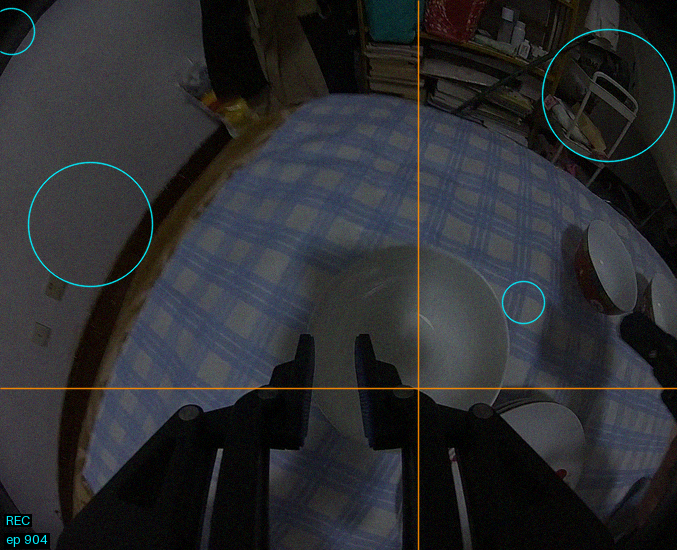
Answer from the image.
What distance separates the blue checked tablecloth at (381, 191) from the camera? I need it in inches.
10.6

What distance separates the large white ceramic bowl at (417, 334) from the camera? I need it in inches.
7.4

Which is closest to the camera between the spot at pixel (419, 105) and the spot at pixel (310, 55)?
spot at pixel (419, 105)

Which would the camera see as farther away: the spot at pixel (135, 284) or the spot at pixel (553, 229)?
spot at pixel (135, 284)

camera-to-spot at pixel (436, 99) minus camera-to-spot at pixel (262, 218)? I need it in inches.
18.7

